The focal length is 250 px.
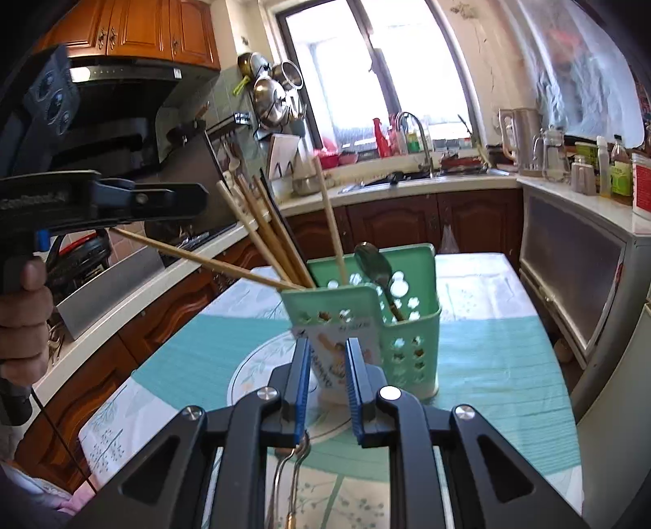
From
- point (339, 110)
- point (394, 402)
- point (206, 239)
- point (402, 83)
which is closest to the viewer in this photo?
point (394, 402)

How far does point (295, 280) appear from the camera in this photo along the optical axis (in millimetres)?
218

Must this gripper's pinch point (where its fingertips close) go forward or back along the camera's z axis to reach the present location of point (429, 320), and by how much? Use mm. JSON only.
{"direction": "forward", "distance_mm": 49}

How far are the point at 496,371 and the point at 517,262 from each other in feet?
2.893

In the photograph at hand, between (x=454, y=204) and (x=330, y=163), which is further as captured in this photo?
(x=330, y=163)

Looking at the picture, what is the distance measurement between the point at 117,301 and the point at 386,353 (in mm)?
642

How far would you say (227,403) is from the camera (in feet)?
0.896

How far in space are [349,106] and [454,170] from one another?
867mm

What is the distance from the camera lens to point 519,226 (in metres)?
0.761

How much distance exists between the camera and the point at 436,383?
228mm

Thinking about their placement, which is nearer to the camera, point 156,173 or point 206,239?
point 206,239

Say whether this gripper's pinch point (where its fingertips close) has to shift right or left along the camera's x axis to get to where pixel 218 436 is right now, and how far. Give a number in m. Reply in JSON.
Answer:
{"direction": "left", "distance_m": 0.035}

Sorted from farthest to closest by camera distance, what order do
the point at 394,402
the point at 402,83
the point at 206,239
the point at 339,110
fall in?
the point at 339,110 → the point at 402,83 → the point at 206,239 → the point at 394,402

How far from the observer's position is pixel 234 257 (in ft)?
2.802

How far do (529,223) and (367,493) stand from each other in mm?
958

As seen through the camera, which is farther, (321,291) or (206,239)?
(206,239)

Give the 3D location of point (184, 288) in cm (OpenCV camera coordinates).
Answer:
(-40.7, 2.4, 63.2)

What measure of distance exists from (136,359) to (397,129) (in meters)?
1.592

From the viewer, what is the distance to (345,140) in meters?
1.450

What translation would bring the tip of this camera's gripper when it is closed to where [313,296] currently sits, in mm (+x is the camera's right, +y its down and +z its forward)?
(-11, -24, 58)

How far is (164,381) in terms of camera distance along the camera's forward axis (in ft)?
1.081

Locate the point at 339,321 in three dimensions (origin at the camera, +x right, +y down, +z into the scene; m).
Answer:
(0.010, 0.031, 0.189)

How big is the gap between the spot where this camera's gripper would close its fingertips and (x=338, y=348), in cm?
7.5

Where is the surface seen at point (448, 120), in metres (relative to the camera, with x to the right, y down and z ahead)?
(0.753, -0.984, 1.166)

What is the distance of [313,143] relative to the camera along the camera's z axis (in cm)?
145.7

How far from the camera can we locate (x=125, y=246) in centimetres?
85.7

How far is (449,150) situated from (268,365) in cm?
147.4
